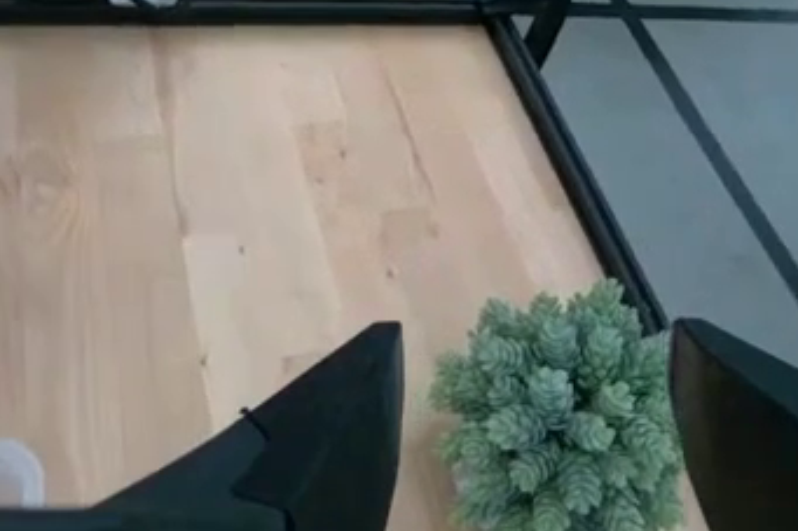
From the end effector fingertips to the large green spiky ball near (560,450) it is 11.0 in.
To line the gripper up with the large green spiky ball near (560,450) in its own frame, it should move 1.5 in right and 7.0 in down.
